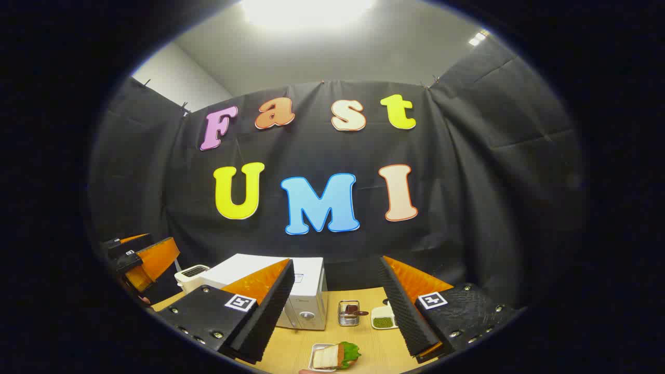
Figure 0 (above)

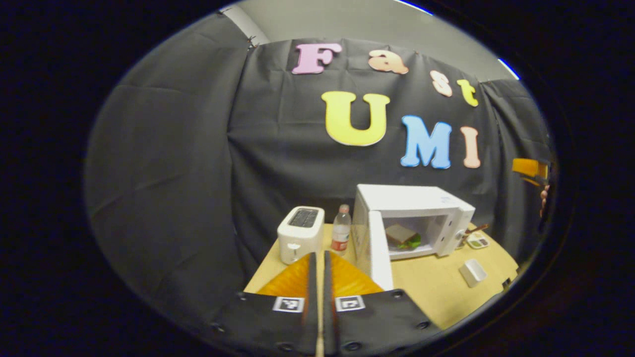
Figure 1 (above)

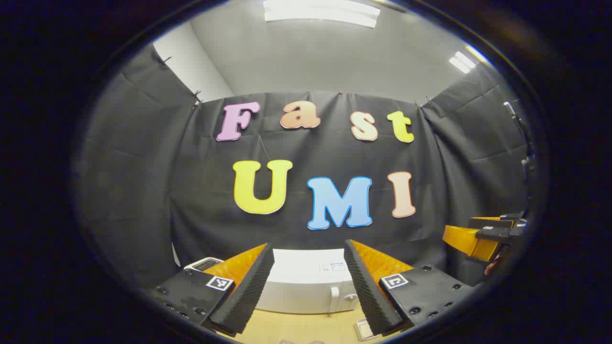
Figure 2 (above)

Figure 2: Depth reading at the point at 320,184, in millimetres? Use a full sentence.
Along the camera's viewing axis, the point at 320,184 is 825 mm out.
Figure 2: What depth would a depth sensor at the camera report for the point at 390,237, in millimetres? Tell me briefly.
The camera depth at the point at 390,237 is 759 mm.
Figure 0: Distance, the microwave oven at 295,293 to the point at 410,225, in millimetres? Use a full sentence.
The point at 410,225 lies at a distance from the microwave oven at 295,293 of about 629 mm.
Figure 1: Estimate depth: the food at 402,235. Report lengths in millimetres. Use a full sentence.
As far as I can tell, the food at 402,235 is 563 mm from the camera.
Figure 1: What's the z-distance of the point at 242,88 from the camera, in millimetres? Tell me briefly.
The point at 242,88 sits 670 mm from the camera.
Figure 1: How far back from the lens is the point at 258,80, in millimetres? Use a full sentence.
Relative to the camera, the point at 258,80 sits at a depth of 667 mm.
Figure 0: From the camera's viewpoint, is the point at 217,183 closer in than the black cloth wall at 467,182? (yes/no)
no
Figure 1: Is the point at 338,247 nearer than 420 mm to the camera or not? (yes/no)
no
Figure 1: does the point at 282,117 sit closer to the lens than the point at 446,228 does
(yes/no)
no
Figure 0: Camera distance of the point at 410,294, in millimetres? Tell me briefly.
The point at 410,294 is at a depth of 75 mm.
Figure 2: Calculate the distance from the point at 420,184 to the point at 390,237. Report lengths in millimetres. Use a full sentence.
The Euclidean distance from the point at 420,184 to the point at 390,237 measures 445 mm.
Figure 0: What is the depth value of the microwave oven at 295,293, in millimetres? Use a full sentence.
The image puts the microwave oven at 295,293 at a depth of 359 mm.
